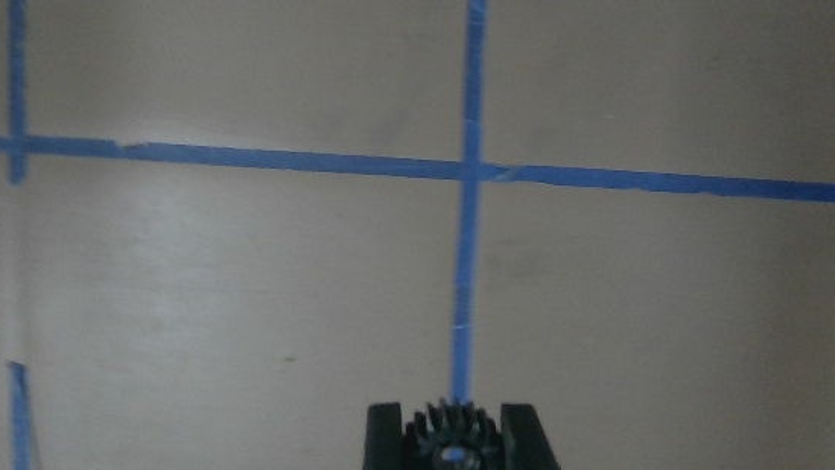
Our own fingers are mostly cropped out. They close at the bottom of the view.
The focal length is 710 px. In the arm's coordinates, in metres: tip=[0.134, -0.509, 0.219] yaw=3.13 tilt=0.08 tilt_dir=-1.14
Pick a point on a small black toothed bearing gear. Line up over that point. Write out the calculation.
Small black toothed bearing gear: at (450, 438)
Where the gripper would land: (436, 285)
Gap right in the image: about -0.001 m
Gap up in the image: about 0.011 m, after correcting for the viewing angle (in raw pixels, the point is below the landing spot)
Image right, in the arm's axes = (cos(yaw), sin(yaw)) = (cos(3.13), sin(3.13)) = (-1.000, 0.012)
Image up, in the arm's axes = (-sin(yaw), cos(yaw)) = (-0.012, -1.000)
Move = gap right * image right + gap up * image up = -0.001 * (-1.000, 0.012) + 0.011 * (-0.012, -1.000) = (0.001, -0.011) m
New position = tip + move = (0.134, -0.509) + (0.001, -0.011) = (0.135, -0.520) m
Length of the move = sqrt(0.001^2 + (-0.011)^2) = 0.011 m
Lined up already (within 0.02 m)? 0.011 < 0.02, so yes
